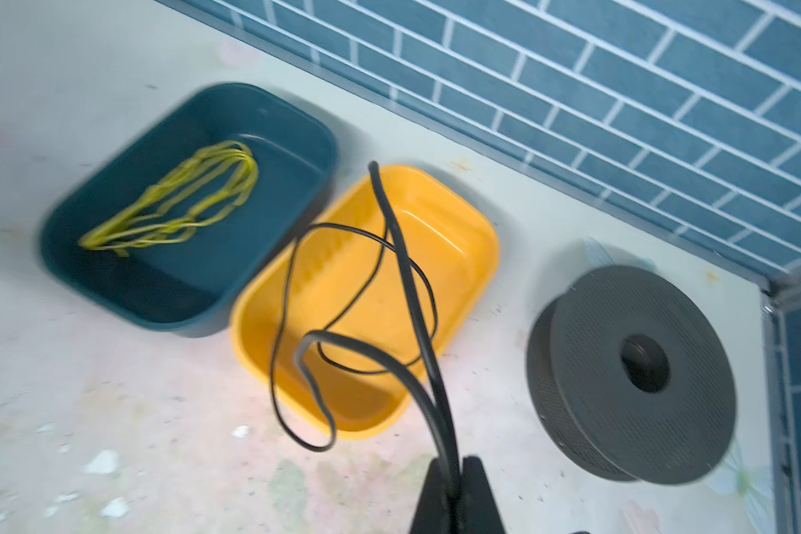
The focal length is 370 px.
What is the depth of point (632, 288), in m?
0.403
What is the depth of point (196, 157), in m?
0.397
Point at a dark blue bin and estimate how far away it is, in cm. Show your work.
Position in the image: (172, 288)
Edge pixels: (126, 148), (266, 263)
Size in the image = sqrt((266 - 126)^2 + (263 - 148)^2) = 181 px
Actual size ≈ 17.1 cm
Distance from the camera = focal length * actual size / size in the image = 370 * 17.1 / 181 = 35.0 cm
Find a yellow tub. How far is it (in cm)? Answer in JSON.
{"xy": [451, 238], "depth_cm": 44.7}
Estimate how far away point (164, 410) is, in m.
0.323
